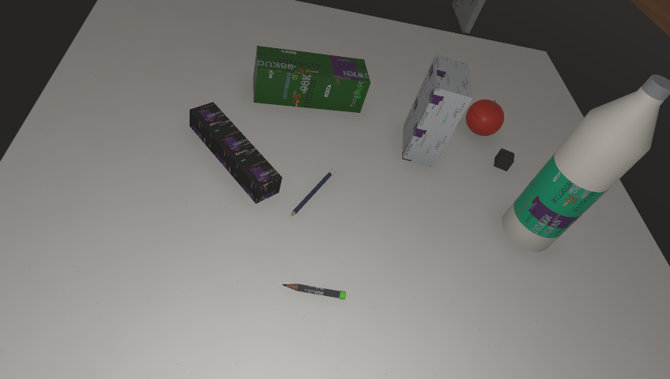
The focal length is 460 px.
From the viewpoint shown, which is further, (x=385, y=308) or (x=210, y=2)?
(x=210, y=2)

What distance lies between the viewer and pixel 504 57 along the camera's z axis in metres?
1.165

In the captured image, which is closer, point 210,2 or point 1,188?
point 1,188

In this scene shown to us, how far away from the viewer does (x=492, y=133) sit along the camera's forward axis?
2.972 feet

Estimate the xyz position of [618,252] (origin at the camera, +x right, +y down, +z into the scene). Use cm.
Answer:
(49.1, 10.9, 80.4)

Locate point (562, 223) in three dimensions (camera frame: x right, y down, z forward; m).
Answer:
(0.344, 0.051, 0.699)

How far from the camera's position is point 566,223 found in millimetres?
703

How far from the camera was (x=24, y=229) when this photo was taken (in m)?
0.583

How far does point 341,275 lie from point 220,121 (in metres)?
0.309

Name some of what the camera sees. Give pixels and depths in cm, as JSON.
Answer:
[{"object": "block", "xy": [504, 159], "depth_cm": 86.0}, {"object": "pencil", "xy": [318, 290], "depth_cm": 61.1}, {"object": "box", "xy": [310, 80], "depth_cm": 81.3}]

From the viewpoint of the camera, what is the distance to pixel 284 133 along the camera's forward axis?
0.803 metres

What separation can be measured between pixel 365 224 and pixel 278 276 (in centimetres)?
16.6

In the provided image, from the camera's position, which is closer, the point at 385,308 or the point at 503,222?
the point at 385,308

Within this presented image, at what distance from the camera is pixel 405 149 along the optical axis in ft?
2.687

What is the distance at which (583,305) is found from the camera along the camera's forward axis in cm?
71.1

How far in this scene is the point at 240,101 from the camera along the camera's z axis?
2.727ft

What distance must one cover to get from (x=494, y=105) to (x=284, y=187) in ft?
1.475

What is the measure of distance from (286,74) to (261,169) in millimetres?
203
